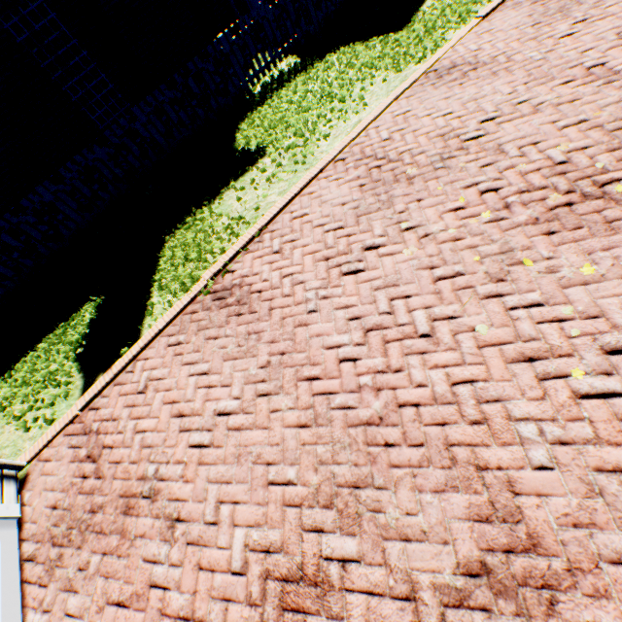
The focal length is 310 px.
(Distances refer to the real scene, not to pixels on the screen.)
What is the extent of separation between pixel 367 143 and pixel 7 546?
23.3 feet

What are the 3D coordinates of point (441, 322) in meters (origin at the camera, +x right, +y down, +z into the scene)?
(1.30, 0.11, 3.09)

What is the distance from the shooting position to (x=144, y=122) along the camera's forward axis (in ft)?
23.3

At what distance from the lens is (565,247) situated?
9.91ft

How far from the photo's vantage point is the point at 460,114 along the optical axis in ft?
15.6

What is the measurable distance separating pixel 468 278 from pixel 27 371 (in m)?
6.80

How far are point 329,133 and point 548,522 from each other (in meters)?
6.13

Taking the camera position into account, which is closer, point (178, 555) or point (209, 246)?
point (178, 555)

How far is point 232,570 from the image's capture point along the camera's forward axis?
2625 millimetres

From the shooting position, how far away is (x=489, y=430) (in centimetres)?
247

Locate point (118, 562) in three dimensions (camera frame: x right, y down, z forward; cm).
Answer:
(-188, 245, 304)

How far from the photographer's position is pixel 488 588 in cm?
202

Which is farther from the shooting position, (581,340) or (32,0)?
(32,0)

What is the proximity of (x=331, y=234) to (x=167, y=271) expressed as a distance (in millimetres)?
2897

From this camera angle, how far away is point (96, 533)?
10.8ft

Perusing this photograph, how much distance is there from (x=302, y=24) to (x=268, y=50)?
1.24m

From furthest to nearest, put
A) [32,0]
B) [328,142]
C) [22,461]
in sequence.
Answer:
[32,0] → [328,142] → [22,461]

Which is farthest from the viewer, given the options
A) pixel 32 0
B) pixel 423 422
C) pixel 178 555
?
pixel 32 0

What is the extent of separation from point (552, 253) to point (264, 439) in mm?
3383

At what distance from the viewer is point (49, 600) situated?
3.10 m

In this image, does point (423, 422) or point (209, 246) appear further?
point (209, 246)

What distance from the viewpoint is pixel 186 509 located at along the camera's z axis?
306cm

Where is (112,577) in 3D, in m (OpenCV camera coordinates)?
(-1.90, 2.56, 2.98)
